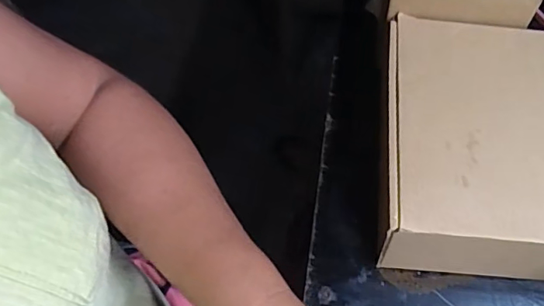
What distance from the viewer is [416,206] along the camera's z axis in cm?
31.2

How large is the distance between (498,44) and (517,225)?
166mm

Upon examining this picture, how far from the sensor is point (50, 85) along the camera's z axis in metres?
0.299

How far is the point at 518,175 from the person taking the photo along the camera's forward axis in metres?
0.322

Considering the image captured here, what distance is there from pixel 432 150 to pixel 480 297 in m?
0.122

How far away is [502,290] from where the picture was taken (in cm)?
35.5

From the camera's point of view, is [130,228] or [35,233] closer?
[35,233]

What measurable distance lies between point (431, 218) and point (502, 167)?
72 mm

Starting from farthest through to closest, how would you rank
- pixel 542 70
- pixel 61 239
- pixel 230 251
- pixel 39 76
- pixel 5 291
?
pixel 542 70 → pixel 39 76 → pixel 230 251 → pixel 61 239 → pixel 5 291

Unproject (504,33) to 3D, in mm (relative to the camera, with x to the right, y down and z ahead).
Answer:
(204, -105, 390)

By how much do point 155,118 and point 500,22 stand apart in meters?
0.298

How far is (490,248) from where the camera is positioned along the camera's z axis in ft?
1.029

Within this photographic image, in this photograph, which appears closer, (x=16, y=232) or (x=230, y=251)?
(x=16, y=232)

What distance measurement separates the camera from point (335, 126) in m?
0.437

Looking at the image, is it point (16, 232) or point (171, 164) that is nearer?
point (16, 232)

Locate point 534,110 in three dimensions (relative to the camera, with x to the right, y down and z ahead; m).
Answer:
(0.208, -0.033, 0.351)

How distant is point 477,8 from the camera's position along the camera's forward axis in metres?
0.391

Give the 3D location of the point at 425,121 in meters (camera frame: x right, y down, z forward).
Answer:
(0.118, -0.024, 0.352)

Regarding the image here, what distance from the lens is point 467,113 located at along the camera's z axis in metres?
0.349

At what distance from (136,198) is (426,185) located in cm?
18.4

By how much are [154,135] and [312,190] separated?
53.3 cm

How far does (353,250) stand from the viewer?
1.247 ft

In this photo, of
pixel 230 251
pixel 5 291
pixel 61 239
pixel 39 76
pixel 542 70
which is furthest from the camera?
pixel 542 70
